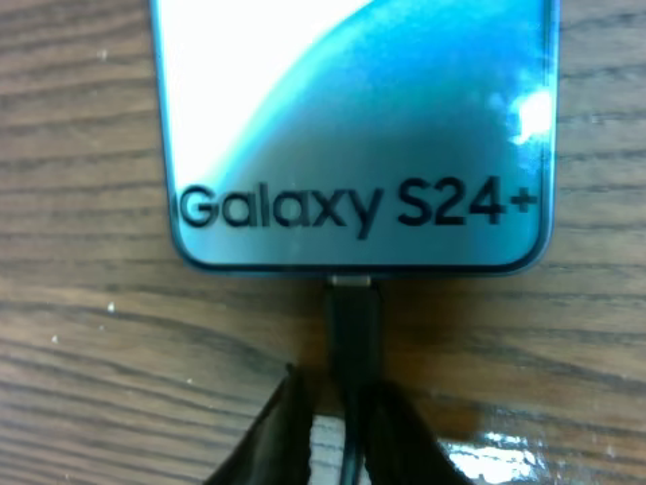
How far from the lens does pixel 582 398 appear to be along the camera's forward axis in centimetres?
8.8

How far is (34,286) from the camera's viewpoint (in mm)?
114

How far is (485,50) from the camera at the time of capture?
0.247ft

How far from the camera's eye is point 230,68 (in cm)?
8.6

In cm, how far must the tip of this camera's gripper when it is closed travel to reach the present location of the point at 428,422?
1.9

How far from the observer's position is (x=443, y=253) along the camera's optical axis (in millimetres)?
82

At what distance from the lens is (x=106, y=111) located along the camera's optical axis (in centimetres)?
10.2

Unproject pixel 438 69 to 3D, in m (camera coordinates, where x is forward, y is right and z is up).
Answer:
(0.077, 0.021, 0.031)

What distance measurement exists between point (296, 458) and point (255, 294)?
0.042 m

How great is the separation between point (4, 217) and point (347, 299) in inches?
3.50

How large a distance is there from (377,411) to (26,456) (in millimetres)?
101

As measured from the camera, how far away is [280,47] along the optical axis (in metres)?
0.083

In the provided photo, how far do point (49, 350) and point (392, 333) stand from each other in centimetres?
8.9

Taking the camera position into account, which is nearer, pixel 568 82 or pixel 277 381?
pixel 568 82

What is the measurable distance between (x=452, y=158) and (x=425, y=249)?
0.70 inches

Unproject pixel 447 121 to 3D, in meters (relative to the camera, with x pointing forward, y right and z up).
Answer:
(0.078, 0.023, 0.022)

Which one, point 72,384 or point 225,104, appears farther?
point 72,384

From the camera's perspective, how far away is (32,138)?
108 mm

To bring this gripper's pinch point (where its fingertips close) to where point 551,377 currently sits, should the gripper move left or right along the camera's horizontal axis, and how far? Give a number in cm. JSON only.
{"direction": "right", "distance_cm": 4.2}

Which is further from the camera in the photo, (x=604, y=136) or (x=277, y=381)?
(x=277, y=381)

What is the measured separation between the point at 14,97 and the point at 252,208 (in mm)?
67

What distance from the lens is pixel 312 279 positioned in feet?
0.319

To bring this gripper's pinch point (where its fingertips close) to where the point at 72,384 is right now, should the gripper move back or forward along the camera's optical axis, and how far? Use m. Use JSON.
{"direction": "forward", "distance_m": 0.022}

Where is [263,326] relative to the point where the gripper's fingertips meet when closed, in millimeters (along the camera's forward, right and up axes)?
(7, -20, 15)

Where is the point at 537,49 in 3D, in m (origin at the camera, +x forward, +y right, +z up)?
(0.074, 0.038, 0.034)
